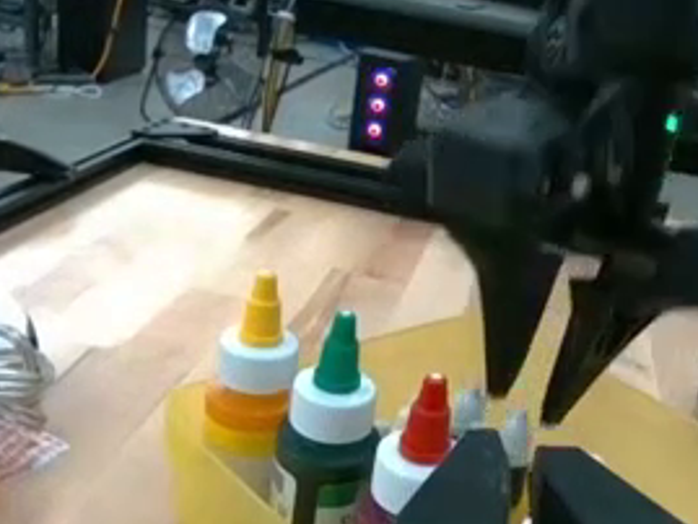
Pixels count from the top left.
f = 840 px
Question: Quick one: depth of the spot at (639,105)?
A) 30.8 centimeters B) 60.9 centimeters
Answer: A

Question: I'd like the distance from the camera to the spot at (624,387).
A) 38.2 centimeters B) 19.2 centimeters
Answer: A

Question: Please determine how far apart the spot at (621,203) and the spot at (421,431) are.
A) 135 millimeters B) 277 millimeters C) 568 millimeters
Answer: A

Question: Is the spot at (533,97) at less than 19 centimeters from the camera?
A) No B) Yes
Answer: A

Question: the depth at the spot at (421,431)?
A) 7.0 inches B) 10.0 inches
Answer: B

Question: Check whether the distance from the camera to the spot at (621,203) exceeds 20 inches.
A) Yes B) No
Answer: B

